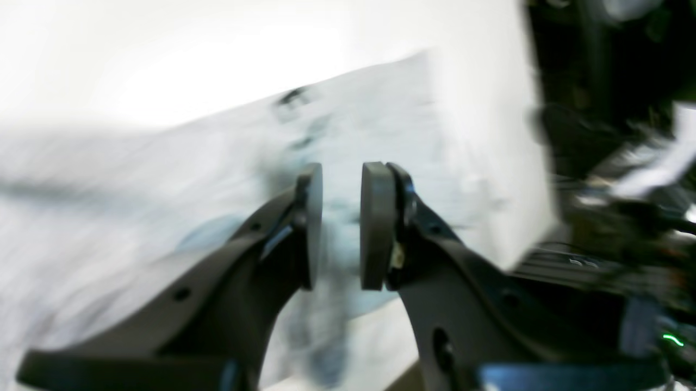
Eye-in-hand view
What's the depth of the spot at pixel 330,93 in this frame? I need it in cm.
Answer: 27.2 cm
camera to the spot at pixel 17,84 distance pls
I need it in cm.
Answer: 15.8 cm
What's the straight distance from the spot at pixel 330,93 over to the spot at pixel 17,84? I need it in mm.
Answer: 203 mm
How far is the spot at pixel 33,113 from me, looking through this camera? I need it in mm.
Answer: 162 mm
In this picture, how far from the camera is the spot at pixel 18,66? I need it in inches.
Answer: 6.3 in
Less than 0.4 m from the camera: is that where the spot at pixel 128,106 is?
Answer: yes
